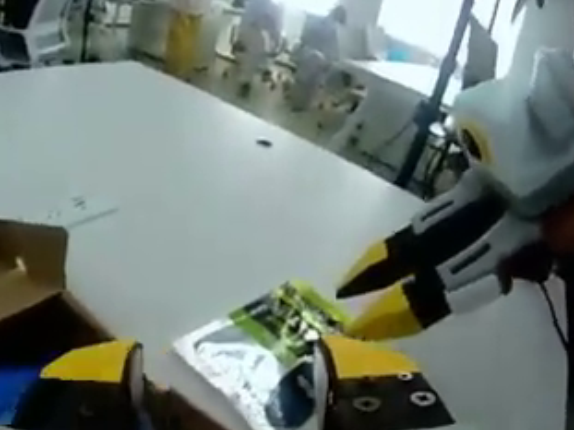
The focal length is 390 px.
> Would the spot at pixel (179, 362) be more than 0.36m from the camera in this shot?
no
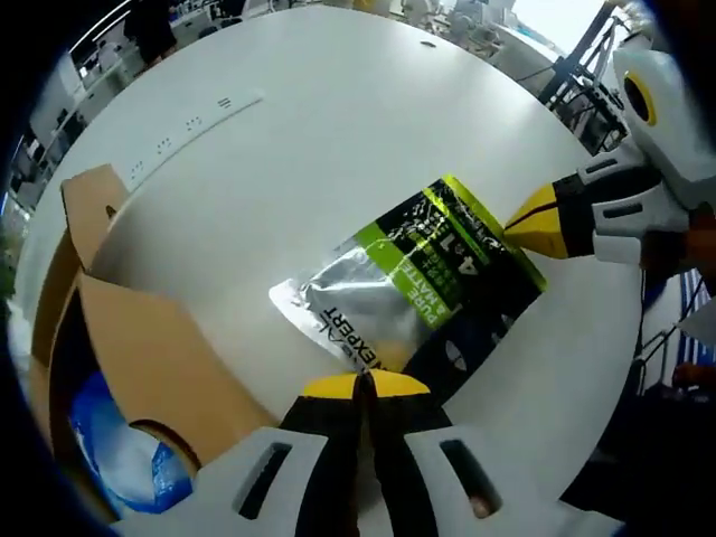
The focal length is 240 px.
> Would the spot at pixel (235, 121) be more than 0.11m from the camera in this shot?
yes
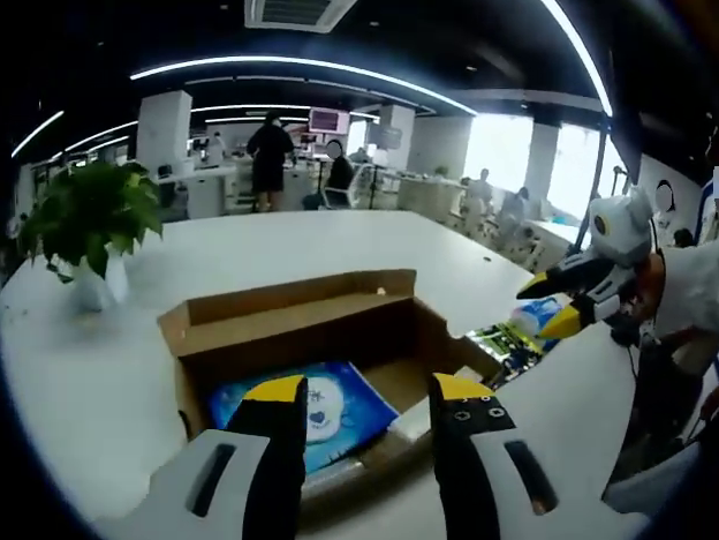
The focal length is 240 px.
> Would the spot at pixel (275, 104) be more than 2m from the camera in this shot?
yes
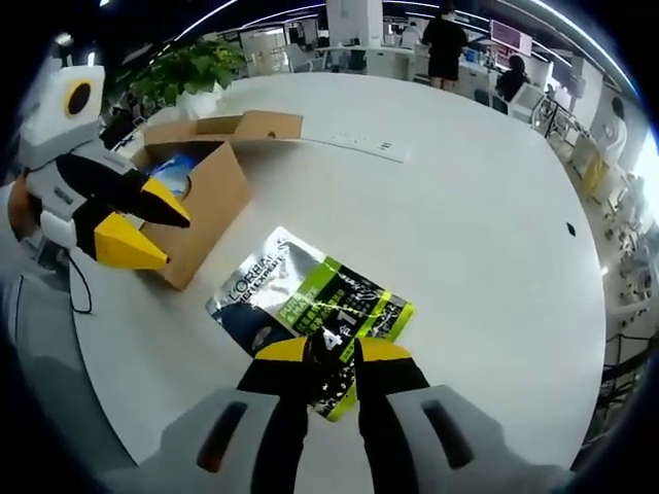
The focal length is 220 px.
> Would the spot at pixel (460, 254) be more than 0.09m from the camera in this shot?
yes
